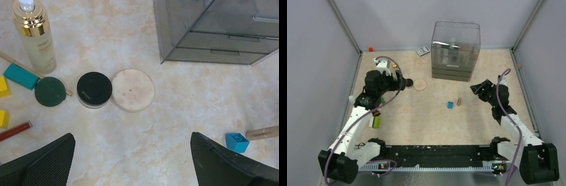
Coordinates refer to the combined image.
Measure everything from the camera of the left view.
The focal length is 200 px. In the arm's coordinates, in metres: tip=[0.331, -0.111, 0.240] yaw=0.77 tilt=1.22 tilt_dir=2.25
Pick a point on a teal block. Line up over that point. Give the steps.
Teal block: pixel (21, 76)
Where the gripper would land: (101, 163)
Offset right in the image: about -0.147 m
Offset up in the image: about 0.137 m
Image right, in the arm's axes = (cos(yaw), sin(yaw)) = (cos(0.77), sin(0.77)) = (0.718, 0.696)
Image up, in the arm's axes = (-sin(yaw), cos(yaw)) = (-0.696, 0.718)
Move = offset right * image right + offset up * image up = -0.147 * (0.718, 0.696) + 0.137 * (-0.696, 0.718) = (-0.201, -0.004) m
Target = tip + move = (0.331, -0.111) + (-0.201, -0.004) = (0.130, -0.115) m
Distance to move = sqrt((-0.201)^2 + (-0.004)^2) = 0.201 m
Lined up already (within 0.02 m)? 0.201 >= 0.02, so no
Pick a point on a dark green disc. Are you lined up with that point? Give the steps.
Dark green disc: pixel (50, 91)
Where the gripper would land: (101, 163)
Offset right in the image: about -0.098 m
Offset up in the image: about 0.116 m
Image right, in the arm's axes = (cos(yaw), sin(yaw)) = (cos(0.77), sin(0.77)) = (0.718, 0.696)
Image up, in the arm's axes = (-sin(yaw), cos(yaw)) = (-0.696, 0.718)
Move = offset right * image right + offset up * image up = -0.098 * (0.718, 0.696) + 0.116 * (-0.696, 0.718) = (-0.151, 0.015) m
Target = tip + move = (0.331, -0.111) + (-0.151, 0.015) = (0.180, -0.096) m
Distance to move = sqrt((-0.151)^2 + 0.015^2) = 0.152 m
Lined up (within 0.02 m)? 0.152 >= 0.02, so no
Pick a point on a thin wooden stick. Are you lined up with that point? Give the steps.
Thin wooden stick: pixel (17, 62)
Where the gripper would land: (101, 163)
Offset right in the image: about -0.160 m
Offset up in the image: about 0.167 m
Image right, in the arm's axes = (cos(yaw), sin(yaw)) = (cos(0.77), sin(0.77)) = (0.718, 0.696)
Image up, in the arm's axes = (-sin(yaw), cos(yaw)) = (-0.696, 0.718)
Move = offset right * image right + offset up * image up = -0.160 * (0.718, 0.696) + 0.167 * (-0.696, 0.718) = (-0.231, 0.009) m
Target = tip + move = (0.331, -0.111) + (-0.231, 0.009) = (0.100, -0.102) m
Distance to move = sqrt((-0.231)^2 + 0.009^2) = 0.231 m
Lined up (within 0.02 m)? 0.231 >= 0.02, so no
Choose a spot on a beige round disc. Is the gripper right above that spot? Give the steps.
Beige round disc: pixel (132, 90)
Where the gripper would land: (101, 163)
Offset right in the image: about 0.050 m
Offset up in the image: about 0.135 m
Image right, in the arm's axes = (cos(yaw), sin(yaw)) = (cos(0.77), sin(0.77)) = (0.718, 0.696)
Image up, in the arm's axes = (-sin(yaw), cos(yaw)) = (-0.696, 0.718)
Move = offset right * image right + offset up * image up = 0.050 * (0.718, 0.696) + 0.135 * (-0.696, 0.718) = (-0.058, 0.132) m
Target = tip + move = (0.331, -0.111) + (-0.058, 0.132) = (0.273, 0.021) m
Distance to move = sqrt((-0.058)^2 + 0.132^2) = 0.144 m
Lined up (within 0.02 m)? 0.144 >= 0.02, so no
